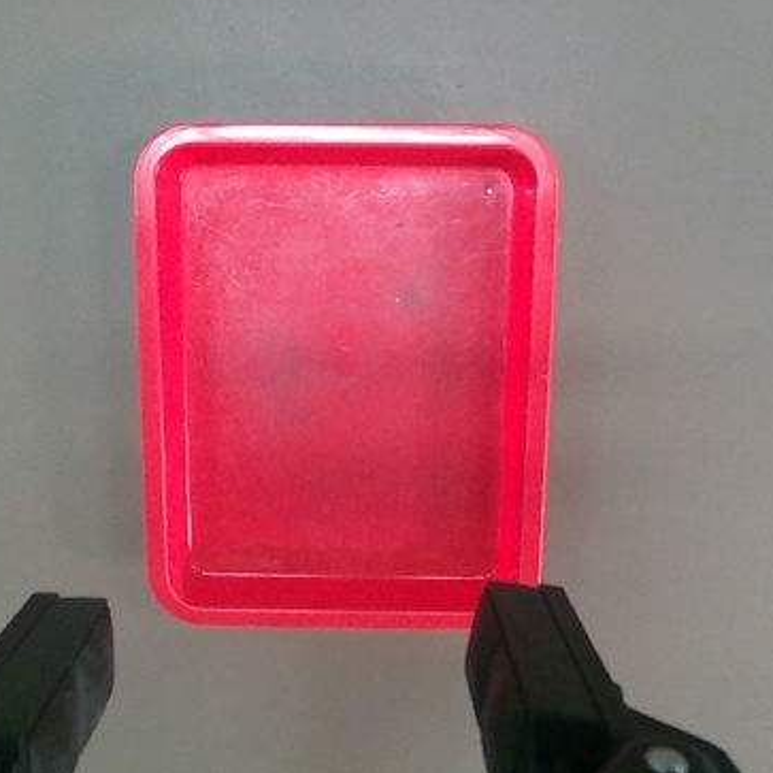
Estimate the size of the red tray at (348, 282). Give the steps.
Actual span ≈ 33.0 cm
Opposite edges: (347, 126), (347, 627)
Span in the image = 627 - 126 = 501 px
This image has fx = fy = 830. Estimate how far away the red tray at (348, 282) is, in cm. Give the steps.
Distance = focal length × actual span / span in the image = 830 × 33.0 / 501 = 54.7 cm
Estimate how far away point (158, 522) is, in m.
0.554
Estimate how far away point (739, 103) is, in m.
0.523
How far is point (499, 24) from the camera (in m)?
0.520
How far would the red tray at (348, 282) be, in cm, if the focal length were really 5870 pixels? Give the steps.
Distance = focal length × actual span / span in the image = 5870 × 33.0 / 501 = 386.6 cm
